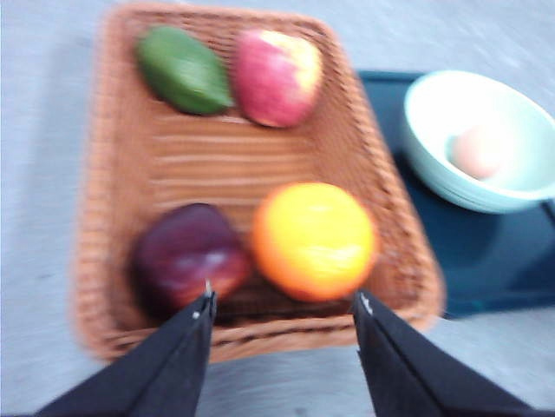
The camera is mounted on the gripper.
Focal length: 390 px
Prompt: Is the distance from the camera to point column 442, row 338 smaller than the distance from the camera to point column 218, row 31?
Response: Yes

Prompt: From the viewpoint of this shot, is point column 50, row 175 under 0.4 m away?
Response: Yes

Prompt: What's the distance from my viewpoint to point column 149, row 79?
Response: 0.320 m, roughly.

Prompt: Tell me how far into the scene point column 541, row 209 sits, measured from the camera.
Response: Roughly 0.368 m.

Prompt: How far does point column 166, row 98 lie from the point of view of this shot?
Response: It's 0.328 m away.

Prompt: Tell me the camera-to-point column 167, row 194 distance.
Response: Around 0.294 m.

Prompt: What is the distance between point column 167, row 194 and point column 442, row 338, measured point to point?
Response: Looks like 0.224 m.

